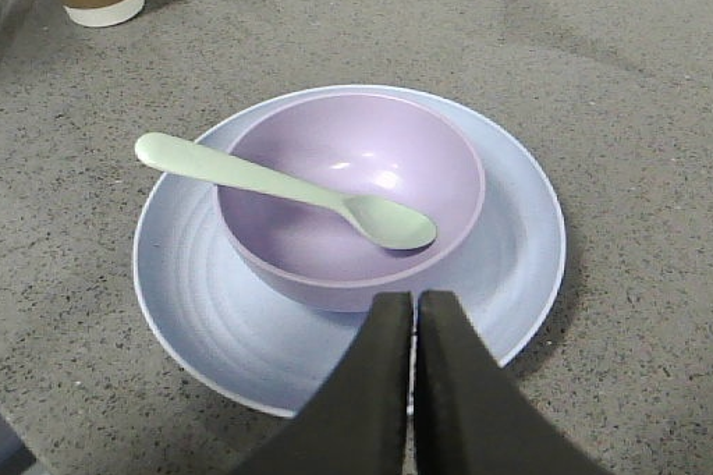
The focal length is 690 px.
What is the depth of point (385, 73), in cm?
51.5
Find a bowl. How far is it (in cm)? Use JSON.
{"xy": [387, 146], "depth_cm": 41.0}
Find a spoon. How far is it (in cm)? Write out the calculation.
Pixel: (387, 223)
Opposite edges: (140, 139), (434, 240)
Size in pixels = √((434 - 140)² + (240 - 139)²) = 311 px
Actual size ≈ 15.7 cm
Depth = focal length · actual size / size in pixels = 690 · 15.7 / 311 = 34.8 cm
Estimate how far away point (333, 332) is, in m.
0.348
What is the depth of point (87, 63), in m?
0.516
